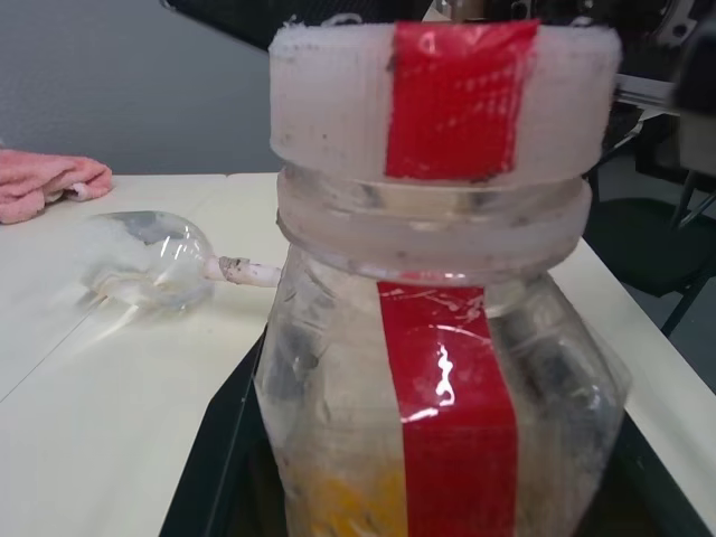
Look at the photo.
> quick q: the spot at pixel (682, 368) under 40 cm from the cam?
Yes
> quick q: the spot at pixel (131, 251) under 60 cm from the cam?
Yes
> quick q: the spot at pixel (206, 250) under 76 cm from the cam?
Yes
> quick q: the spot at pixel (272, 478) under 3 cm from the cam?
No
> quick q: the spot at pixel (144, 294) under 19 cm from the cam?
No
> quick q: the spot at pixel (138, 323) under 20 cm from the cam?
No
